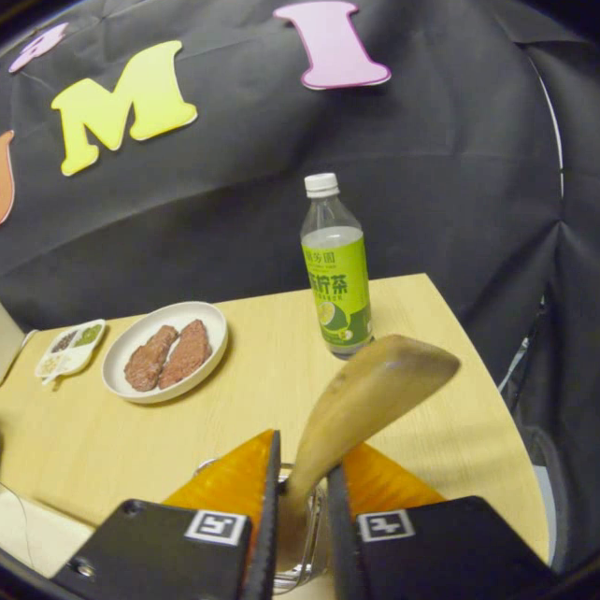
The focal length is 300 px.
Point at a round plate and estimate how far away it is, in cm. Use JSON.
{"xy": [173, 317], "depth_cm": 47.1}
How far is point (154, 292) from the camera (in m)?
0.646
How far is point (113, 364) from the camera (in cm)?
38.9
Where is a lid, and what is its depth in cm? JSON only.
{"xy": [322, 181], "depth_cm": 24.4}
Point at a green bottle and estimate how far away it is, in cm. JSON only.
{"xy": [331, 231], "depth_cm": 26.5}
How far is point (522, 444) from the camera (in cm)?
18.9
